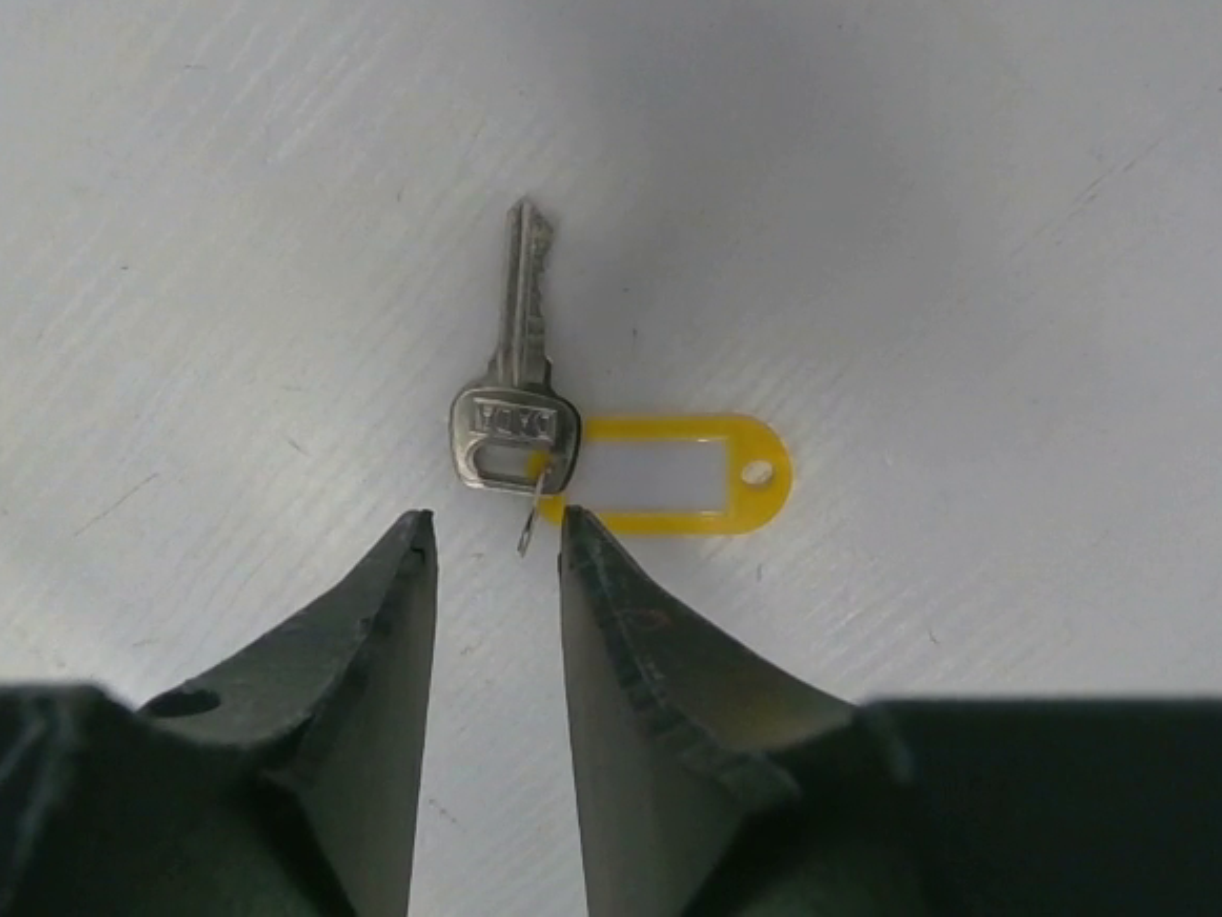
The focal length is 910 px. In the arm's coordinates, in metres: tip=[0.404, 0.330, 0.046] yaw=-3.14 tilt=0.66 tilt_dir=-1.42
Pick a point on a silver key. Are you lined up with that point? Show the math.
Silver key: at (512, 421)
Going straight down, the gripper lands at: (510, 487)
Offset right in the image ≈ 0.000 m
Offset up in the image ≈ 0.013 m
Image right, in the arm's axes = (cos(yaw), sin(yaw)) = (cos(-3.14), sin(-3.14)) = (-1.000, -0.002)
Image up, in the arm's axes = (-sin(yaw), cos(yaw)) = (0.002, -1.000)
Move = offset right × image right + offset up × image up = 0.000 × (-1.000, -0.002) + 0.013 × (0.002, -1.000) = (0.000, -0.013) m
New position = tip + move = (0.404, 0.330) + (0.000, -0.013) = (0.404, 0.317) m
Length of the move = √(0.000² + (-0.013)²) = 0.013 m
Lined up (within 0.02 m)? 0.013 < 0.02, so yes
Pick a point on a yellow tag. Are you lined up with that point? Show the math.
Yellow tag: at (760, 465)
Going straight down, the gripper lands at: (510, 487)
Offset right in the image ≈ 0.046 m
Offset up in the image ≈ 0.005 m
Image right, in the arm's axes = (cos(yaw), sin(yaw)) = (cos(-3.14), sin(-3.14)) = (-1.000, -0.002)
Image up, in the arm's axes = (-sin(yaw), cos(yaw)) = (0.002, -1.000)
Move = offset right × image right + offset up × image up = 0.046 × (-1.000, -0.002) + 0.005 × (0.002, -1.000) = (-0.046, -0.005) m
New position = tip + move = (0.404, 0.330) + (-0.046, -0.005) = (0.358, 0.325) m
Length of the move = √((-0.046)² + (-0.005)²) = 0.046 m
Lined up (within 0.02 m)? 0.046 ≥ 0.02, so no
